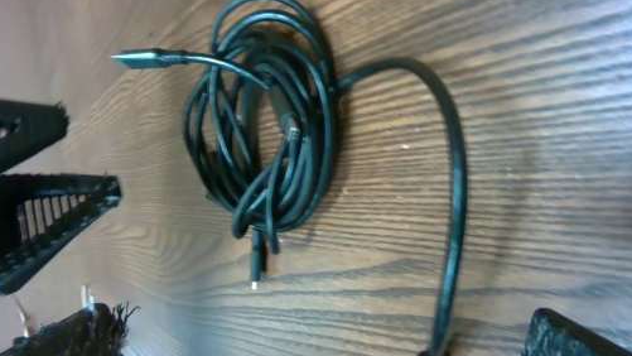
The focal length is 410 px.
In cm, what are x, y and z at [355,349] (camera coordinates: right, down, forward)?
(2.0, 8.7, 20.7)

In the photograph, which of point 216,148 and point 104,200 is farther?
point 216,148

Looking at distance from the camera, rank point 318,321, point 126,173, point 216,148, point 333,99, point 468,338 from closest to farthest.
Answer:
1. point 468,338
2. point 333,99
3. point 318,321
4. point 216,148
5. point 126,173

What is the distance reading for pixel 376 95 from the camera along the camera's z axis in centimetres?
16.8

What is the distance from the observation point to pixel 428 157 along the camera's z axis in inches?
6.06

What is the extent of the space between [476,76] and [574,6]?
0.033m

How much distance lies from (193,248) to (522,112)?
29.4 centimetres

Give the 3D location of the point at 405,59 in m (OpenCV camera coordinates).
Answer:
(0.034, -0.044, 0.153)

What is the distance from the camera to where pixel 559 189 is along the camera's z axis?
0.393 feet

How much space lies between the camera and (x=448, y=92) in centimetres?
14.2

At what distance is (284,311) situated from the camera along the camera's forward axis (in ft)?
0.834

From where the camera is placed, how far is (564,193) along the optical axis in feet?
0.390

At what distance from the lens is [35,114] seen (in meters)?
0.172

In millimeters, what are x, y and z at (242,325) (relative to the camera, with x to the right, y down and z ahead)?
(-54, 109, 305)

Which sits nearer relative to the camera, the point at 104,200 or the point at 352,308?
the point at 352,308

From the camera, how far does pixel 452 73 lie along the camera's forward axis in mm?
141

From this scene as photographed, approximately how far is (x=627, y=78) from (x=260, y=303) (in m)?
0.238

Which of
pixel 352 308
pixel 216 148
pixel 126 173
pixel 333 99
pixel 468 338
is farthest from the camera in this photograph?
pixel 126 173

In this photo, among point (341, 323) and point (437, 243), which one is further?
point (341, 323)

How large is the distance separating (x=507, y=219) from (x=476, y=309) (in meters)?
0.038

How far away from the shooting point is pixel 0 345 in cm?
72.3

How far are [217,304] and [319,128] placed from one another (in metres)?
0.211

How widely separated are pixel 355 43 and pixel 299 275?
13.2 cm
